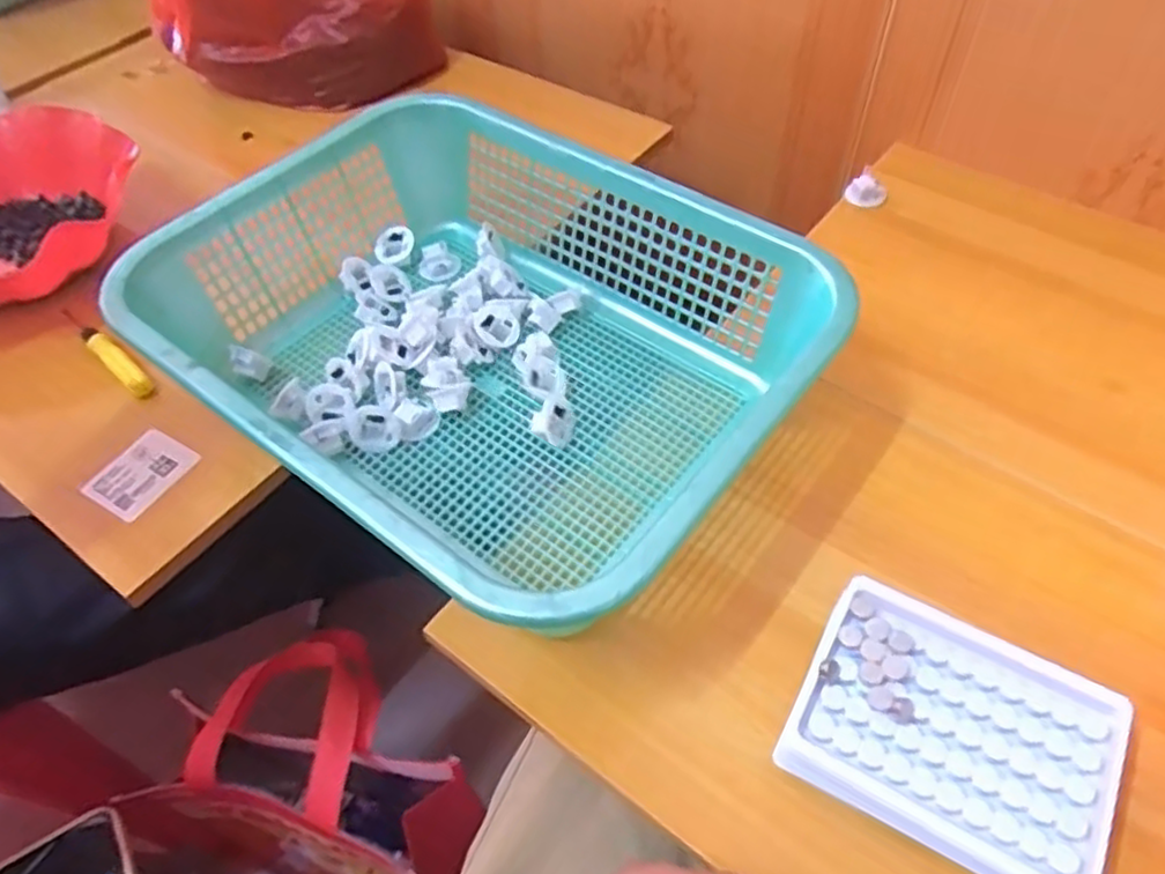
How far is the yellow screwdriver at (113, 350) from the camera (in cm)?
56.5
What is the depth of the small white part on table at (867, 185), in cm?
64.7
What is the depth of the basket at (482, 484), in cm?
49.1
